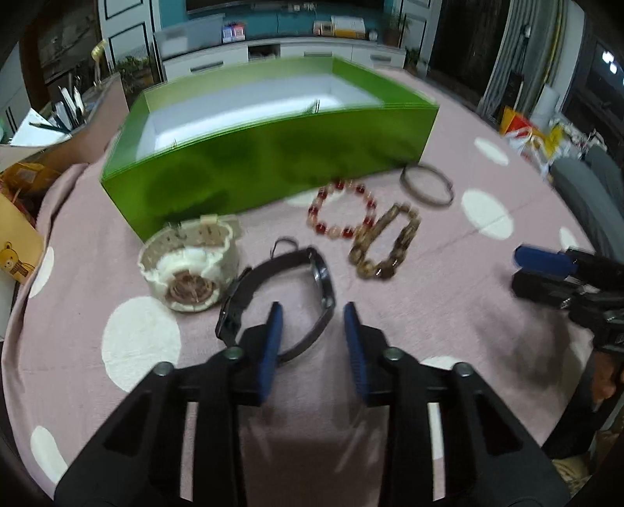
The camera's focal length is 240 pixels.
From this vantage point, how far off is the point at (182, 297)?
Roughly 120 millimeters from the viewpoint.
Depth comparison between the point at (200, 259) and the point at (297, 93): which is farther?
The point at (297, 93) is the more distant one.
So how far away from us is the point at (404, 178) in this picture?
It's 210 millimeters away.
